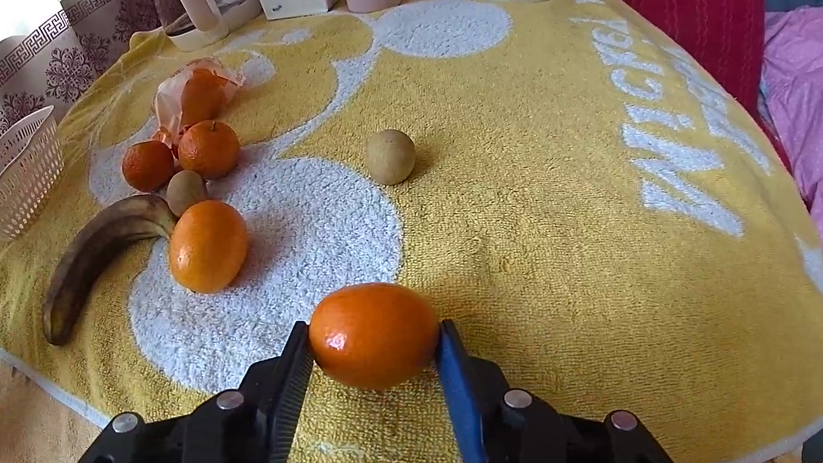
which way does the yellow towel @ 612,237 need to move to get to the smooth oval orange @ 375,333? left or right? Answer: left
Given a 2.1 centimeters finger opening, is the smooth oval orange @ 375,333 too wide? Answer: yes
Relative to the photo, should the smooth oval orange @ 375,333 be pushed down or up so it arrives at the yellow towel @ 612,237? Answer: up
